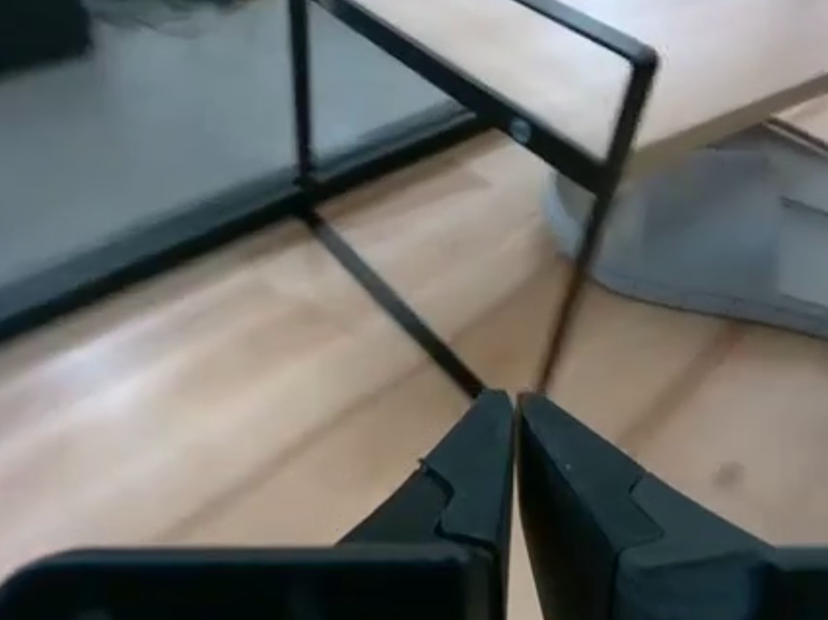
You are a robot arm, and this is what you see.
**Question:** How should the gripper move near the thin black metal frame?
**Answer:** Slowly, without bumping the bars

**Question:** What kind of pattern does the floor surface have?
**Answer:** Wood grain

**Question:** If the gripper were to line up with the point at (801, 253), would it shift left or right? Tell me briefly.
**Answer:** Hmm, right.

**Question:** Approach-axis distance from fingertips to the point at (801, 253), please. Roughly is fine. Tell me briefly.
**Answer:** Something like 0.27 metres.

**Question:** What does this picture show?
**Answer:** A dark gripper points down at a pale wooden floor, near a black metal frame and a grey object at the right.

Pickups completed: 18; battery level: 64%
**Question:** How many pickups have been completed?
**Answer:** 18 pickups

